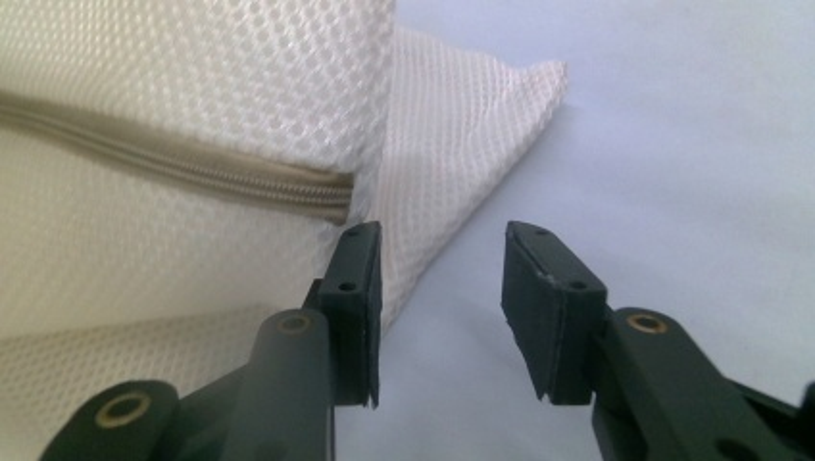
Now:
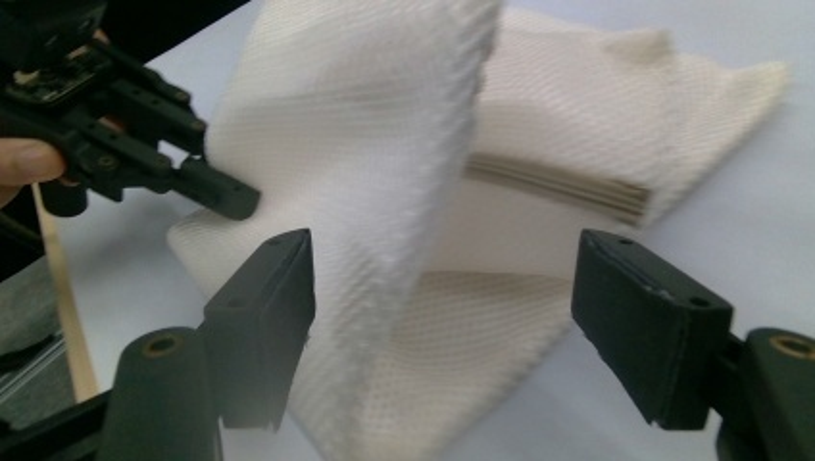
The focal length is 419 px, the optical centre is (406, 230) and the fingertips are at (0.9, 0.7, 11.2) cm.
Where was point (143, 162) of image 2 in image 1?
out of view
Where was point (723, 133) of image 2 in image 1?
[505, 143]
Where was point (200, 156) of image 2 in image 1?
out of view
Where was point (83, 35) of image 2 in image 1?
out of view
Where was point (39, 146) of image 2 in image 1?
out of view
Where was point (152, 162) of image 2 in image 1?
out of view
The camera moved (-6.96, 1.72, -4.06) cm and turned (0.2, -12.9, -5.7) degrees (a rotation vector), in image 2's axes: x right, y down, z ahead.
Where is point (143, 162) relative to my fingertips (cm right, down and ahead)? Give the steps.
In image 1: out of view, so can't triangulate
Depth by eye: about 20.9 cm
Right of the camera: about -13.3 cm
Down from the camera: about -3.4 cm
From the fingertips = (right, down, depth) - fingertips = (-13.3, -3.4, 20.9) - (0.9, 0.7, 11.2) = (-14.2, -4.1, 9.7) cm
Between the fingers? no
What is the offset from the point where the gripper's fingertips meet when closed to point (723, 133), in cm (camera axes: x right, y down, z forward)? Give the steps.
In image 1: (505, 143)
Lens distortion: small
With the camera's turn undone = (505, 143) rotated by (-0.2, 12.9, 5.7) degrees = (621, 153)
Shift in x = 621 - 723 = -102 px
Pixels from centre = 621 - 406 = 215 px
Depth = (focal length * move right - pixels from centre * move ahead) / shift = (419 * (-6.96) - 215 * (-4.06)) / (-102) = (-2916.24 - (-872.9)) / (-102) = -2043.34 / (-102) = 20.0 cm
Right of the camera: about 15.3 cm
Down from the camera: about -4.7 cm
From the fingertips = (right, down, depth) - fingertips = (15.3, -4.7, 20.0) - (0.9, 0.7, 11.2) = (14.4, -5.4, 8.8) cm
Between the fingers? no
